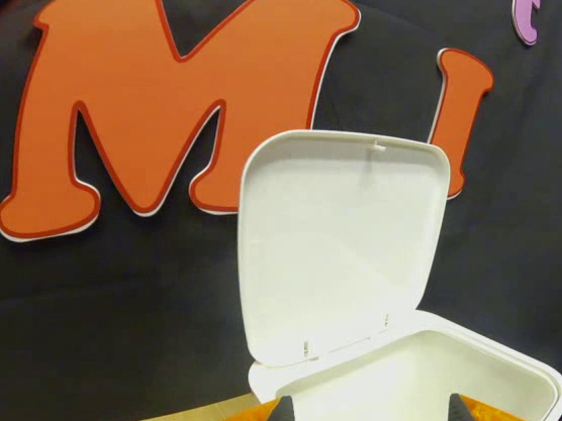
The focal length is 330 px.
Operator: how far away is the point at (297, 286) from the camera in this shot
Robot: 24.9 centimetres.
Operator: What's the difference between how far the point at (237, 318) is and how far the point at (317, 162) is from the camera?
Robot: 19.7 centimetres.
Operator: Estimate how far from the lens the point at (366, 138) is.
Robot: 23.4 centimetres.
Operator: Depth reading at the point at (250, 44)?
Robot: 30.8 centimetres.
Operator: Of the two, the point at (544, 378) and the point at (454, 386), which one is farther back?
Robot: The point at (454, 386).
